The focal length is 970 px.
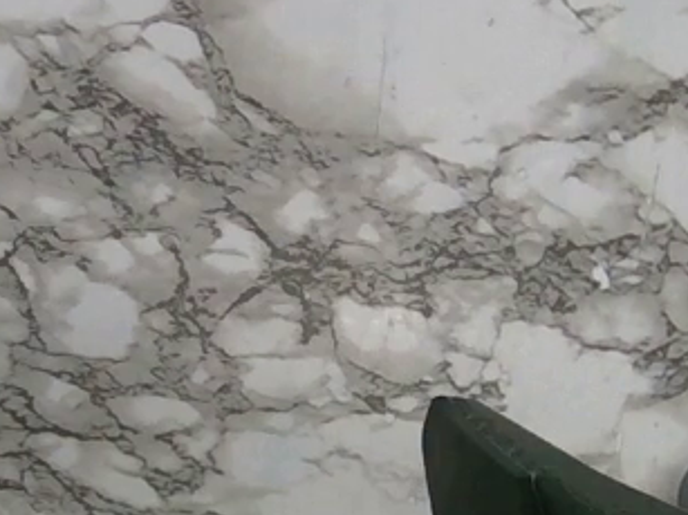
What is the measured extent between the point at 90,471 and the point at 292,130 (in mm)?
114

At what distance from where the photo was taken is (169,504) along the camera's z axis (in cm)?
27.0

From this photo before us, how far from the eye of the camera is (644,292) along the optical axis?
35.0cm

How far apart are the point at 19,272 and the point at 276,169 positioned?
0.266 ft

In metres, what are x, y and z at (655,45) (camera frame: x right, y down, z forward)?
(0.104, -0.072, 0.353)

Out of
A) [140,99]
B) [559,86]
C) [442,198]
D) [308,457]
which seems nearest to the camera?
[140,99]

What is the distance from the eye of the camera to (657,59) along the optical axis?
0.35 metres

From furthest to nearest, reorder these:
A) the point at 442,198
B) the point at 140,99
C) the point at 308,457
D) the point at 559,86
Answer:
the point at 559,86 → the point at 442,198 → the point at 308,457 → the point at 140,99

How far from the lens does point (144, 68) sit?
0.27 m

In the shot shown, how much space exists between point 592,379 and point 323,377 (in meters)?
0.10

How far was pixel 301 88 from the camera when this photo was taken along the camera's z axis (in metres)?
0.29

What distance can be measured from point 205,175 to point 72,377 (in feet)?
0.22

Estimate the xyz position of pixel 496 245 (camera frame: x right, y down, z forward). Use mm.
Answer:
(47, -4, 322)

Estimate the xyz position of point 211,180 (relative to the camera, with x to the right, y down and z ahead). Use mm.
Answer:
(-38, -22, 277)

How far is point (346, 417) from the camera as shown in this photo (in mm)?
296

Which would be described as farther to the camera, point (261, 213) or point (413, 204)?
point (413, 204)

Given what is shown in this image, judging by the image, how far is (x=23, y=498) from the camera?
25.1 cm

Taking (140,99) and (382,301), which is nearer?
(140,99)

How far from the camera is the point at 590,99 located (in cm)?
34.0

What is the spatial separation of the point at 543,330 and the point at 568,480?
0.732ft

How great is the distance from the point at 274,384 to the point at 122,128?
8.6cm

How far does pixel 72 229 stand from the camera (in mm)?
258

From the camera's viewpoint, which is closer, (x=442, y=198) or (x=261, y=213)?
(x=261, y=213)
